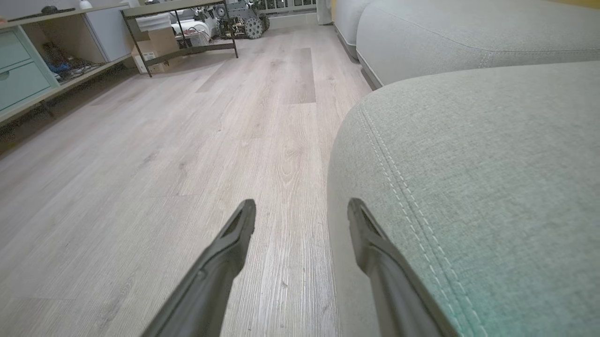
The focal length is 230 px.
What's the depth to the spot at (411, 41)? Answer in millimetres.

664 millimetres

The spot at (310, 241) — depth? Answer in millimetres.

531 millimetres

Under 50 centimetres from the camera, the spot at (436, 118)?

Yes

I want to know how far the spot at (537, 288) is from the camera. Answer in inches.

4.0 inches

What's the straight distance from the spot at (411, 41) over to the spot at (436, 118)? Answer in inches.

23.0 inches

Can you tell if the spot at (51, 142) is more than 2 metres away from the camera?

No

